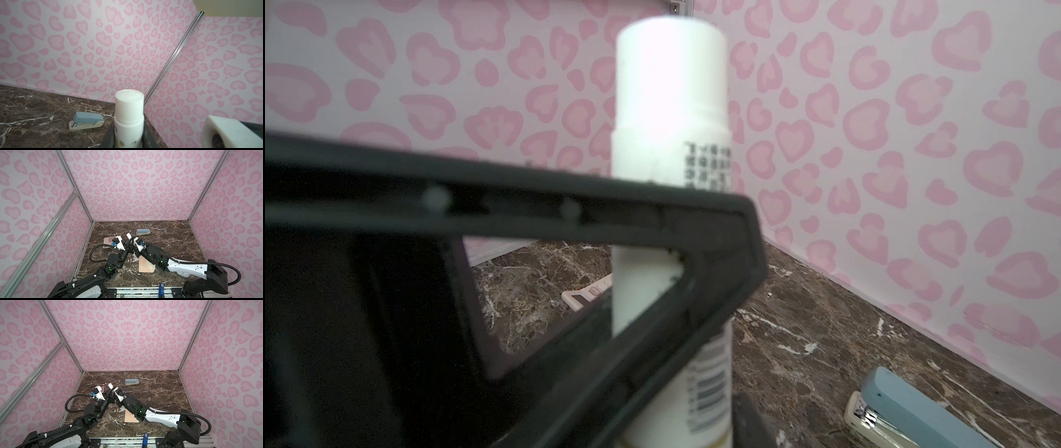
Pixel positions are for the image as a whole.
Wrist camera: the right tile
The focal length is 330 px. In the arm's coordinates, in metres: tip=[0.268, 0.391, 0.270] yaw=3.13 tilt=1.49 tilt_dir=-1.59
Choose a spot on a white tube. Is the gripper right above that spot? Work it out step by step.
White tube: pixel (671, 83)
Spot straight below the gripper: (676, 388)
Error right in the picture ≈ -0.007 m
Error up in the picture ≈ 0.006 m
Picture right, in the arm's axes = (cos(yaw), sin(yaw)) = (cos(3.13), sin(3.13)) = (-1.000, 0.012)
Picture up, in the arm's axes = (-sin(yaw), cos(yaw)) = (-0.012, -1.000)
Move = error right · picture right + error up · picture up = -0.007 · (-1.000, 0.012) + 0.006 · (-0.012, -1.000) = (0.007, -0.006) m
New position = tip + move = (0.268, 0.391) + (0.007, -0.006) = (0.275, 0.385) m
Distance to move = √(0.007² + (-0.006)²) = 0.009 m
Lined up (within 0.02 m)? 0.009 < 0.02, so yes
